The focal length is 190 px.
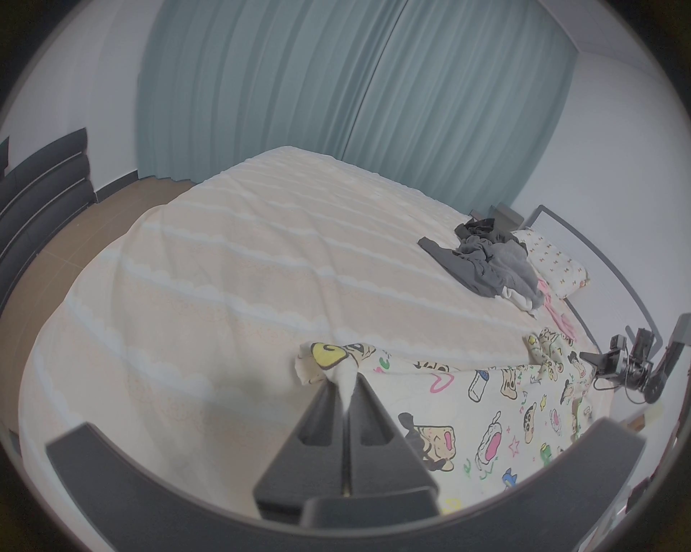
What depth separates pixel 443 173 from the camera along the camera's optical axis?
1209 mm

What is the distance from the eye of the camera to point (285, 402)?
10.9cm

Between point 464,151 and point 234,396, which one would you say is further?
point 464,151

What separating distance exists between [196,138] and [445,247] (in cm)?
163.1

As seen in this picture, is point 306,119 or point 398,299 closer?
point 398,299

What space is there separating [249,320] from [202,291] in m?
0.055

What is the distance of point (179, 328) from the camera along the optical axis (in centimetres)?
11.5

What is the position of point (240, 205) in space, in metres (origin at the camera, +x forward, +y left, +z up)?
(0.273, 0.171, 0.116)

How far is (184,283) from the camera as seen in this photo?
14.4 cm

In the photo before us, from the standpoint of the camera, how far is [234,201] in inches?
10.98

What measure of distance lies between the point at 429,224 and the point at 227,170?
581mm

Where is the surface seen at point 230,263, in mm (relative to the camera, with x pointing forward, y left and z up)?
(181, 122, 13)

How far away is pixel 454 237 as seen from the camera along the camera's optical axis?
1.749ft

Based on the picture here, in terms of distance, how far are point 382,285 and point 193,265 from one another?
0.729 ft

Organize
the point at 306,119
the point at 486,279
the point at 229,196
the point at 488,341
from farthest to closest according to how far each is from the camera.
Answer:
the point at 306,119 > the point at 486,279 > the point at 229,196 > the point at 488,341

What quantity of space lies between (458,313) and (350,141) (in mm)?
1226

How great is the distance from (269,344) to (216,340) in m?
0.042

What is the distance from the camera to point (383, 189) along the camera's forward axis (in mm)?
670

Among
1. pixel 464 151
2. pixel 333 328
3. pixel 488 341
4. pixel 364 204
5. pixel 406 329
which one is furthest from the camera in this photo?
pixel 464 151

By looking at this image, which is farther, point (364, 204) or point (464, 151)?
point (464, 151)

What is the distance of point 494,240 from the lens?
1.574 feet

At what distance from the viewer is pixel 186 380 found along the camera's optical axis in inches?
3.67

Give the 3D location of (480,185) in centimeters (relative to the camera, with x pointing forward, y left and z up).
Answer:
(128.7, -116.4, 77.0)
